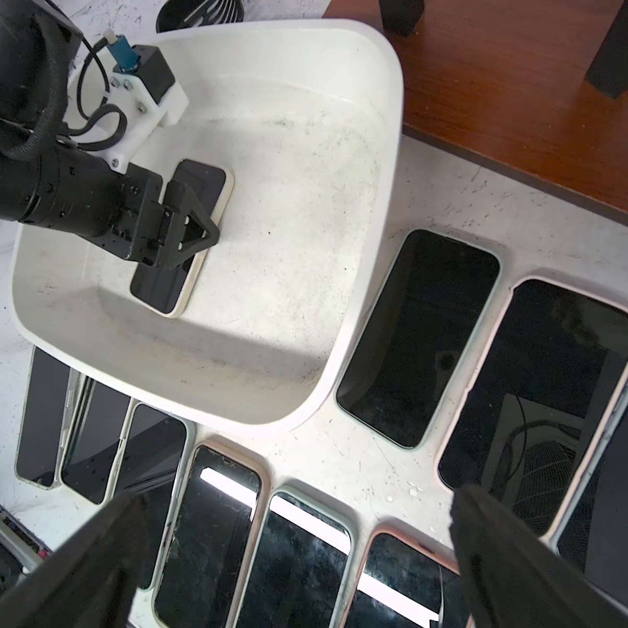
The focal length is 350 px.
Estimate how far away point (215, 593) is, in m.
0.296
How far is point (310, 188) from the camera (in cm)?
32.3
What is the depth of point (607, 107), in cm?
23.5
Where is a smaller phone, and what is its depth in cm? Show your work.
Position in the image: (302, 550)
Endpoints: (254, 555), (343, 578)
Size in the image = √((343 − 254)² + (578 − 555)²) = 92 px
True size ≈ 7.4 cm
Depth = focal length × true size ÷ size in the image = 350 × 7.4 ÷ 92 = 28.2 cm
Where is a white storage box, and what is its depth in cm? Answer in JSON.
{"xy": [292, 116], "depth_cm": 33.8}
